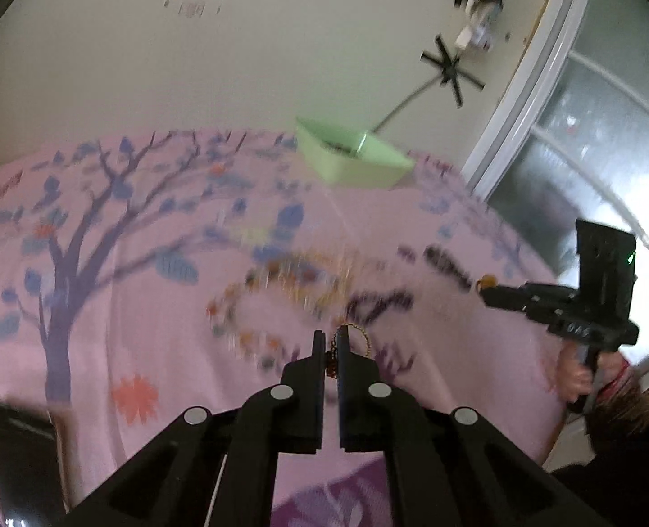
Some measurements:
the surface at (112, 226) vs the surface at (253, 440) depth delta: 15.2 centimetres
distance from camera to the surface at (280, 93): 39.6 centimetres
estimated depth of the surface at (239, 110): 39.2 centimetres
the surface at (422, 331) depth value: 23.9 centimetres
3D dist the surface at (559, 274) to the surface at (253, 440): 78.9 centimetres
